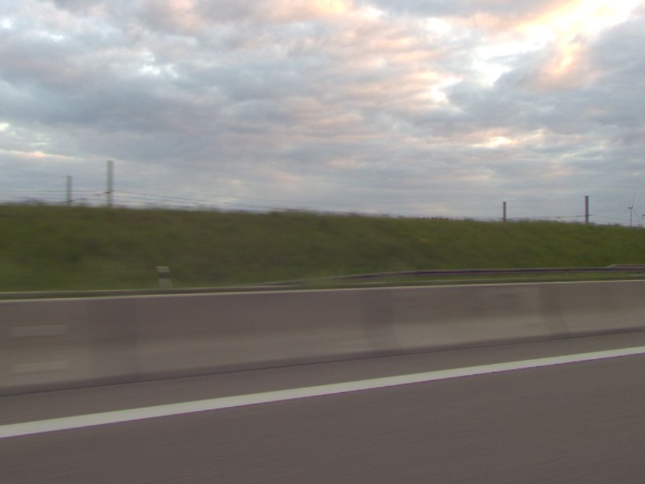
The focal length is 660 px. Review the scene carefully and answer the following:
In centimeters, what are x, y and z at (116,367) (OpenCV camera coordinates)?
(-206, 121, 639)

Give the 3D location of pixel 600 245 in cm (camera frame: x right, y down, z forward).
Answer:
(2128, 21, 5317)

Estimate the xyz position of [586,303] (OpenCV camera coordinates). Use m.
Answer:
(4.29, 0.97, 11.25)

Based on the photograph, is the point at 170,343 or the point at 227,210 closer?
the point at 170,343

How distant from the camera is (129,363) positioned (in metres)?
6.51

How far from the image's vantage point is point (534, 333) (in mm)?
10232

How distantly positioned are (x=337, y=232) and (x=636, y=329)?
91.2 ft

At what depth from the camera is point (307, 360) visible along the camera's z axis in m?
7.69

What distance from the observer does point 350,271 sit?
3504 cm

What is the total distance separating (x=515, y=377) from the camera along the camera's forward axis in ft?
25.6

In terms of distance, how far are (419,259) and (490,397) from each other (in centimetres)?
3321

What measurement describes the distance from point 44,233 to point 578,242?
40.0 m

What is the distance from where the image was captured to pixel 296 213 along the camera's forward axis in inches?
1555

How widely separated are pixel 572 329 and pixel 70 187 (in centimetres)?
5680

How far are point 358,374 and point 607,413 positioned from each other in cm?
255

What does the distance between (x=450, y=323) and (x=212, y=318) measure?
3686 millimetres

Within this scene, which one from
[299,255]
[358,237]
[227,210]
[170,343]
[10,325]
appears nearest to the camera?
[10,325]

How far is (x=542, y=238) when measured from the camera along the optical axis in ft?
165

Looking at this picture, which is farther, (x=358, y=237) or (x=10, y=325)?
(x=358, y=237)

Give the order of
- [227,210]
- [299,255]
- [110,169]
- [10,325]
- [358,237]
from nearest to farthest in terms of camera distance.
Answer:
[10,325], [299,255], [227,210], [358,237], [110,169]

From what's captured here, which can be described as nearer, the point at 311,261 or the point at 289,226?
the point at 311,261

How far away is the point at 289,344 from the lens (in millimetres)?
7719

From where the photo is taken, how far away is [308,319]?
7.92 m
